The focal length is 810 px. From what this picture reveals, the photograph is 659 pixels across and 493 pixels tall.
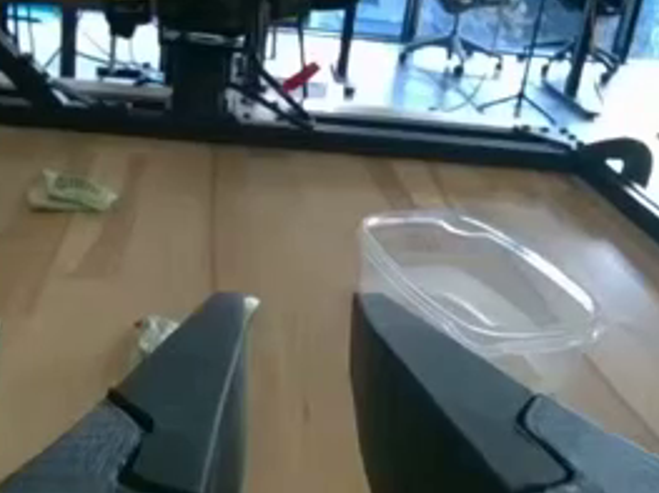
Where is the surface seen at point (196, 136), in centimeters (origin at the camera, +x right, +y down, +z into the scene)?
(-12.5, -10.3, 74.6)

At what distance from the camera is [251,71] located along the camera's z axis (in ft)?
2.448

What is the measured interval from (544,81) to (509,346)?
4.200 metres

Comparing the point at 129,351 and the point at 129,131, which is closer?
the point at 129,351

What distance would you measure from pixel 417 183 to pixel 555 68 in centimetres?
399.9

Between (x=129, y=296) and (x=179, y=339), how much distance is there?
392mm

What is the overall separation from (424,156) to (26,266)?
16.62 inches

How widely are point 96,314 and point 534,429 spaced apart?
15.74 inches

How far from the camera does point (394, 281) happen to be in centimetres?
45.2

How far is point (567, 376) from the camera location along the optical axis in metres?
0.464

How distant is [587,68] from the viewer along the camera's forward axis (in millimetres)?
4524

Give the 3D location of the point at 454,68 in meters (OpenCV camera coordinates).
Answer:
(0.643, -0.937, 4.323)

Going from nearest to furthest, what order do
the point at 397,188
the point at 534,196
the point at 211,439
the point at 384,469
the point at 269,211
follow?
the point at 211,439
the point at 384,469
the point at 269,211
the point at 397,188
the point at 534,196

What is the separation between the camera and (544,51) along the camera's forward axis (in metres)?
4.406

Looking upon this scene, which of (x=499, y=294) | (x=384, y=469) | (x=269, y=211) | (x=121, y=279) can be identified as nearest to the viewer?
(x=384, y=469)

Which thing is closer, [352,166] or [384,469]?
[384,469]

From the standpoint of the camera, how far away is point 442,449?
78 millimetres

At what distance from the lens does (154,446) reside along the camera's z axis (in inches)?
2.56

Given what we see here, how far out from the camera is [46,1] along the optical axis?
1.594 metres

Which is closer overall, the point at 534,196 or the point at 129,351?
the point at 129,351

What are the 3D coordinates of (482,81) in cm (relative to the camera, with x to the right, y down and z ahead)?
(76.4, -84.7, 422.1)

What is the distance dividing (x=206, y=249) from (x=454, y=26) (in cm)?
400.3

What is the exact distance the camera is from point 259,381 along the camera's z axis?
41.3 cm
